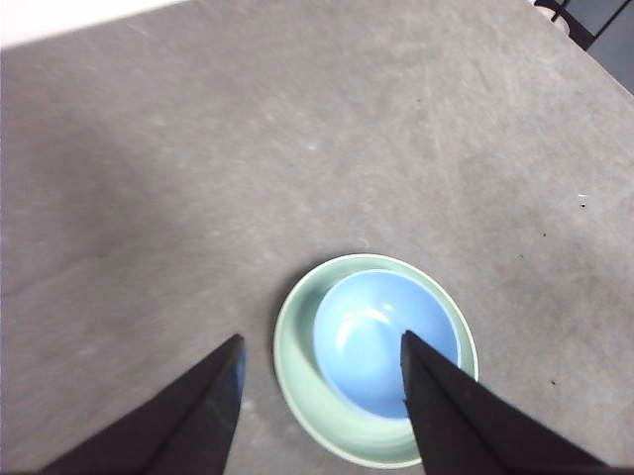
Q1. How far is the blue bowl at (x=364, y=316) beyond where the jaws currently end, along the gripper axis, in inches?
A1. 11.8 inches.

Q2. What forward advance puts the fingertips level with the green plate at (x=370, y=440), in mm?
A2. That'd be 217 millimeters.

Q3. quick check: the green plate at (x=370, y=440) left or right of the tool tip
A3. I'm going with right.

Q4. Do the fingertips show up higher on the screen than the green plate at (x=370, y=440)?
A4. Yes.

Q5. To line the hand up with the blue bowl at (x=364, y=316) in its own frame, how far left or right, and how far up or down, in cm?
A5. In the gripper's frame, pointing the fingers straight at the blue bowl at (x=364, y=316) calls for a shift of 4.0 centimeters right and 16.6 centimeters down.

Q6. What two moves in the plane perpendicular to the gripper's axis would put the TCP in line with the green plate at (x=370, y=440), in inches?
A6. Move the gripper 1.6 inches right and 9.7 inches down.

